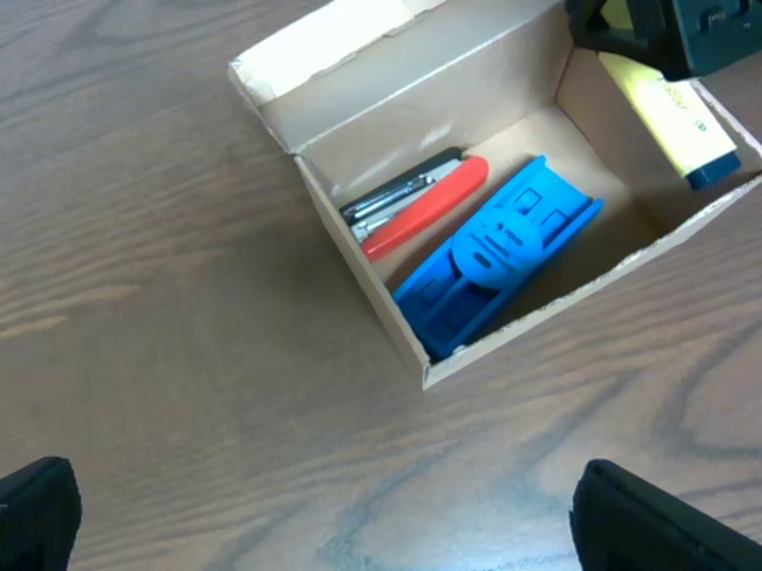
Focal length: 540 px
Where's the box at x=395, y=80 relative to the claw, left or right?
right
how far is the box in front of gripper along the direction its pointing
Answer in mm.
263 millimeters
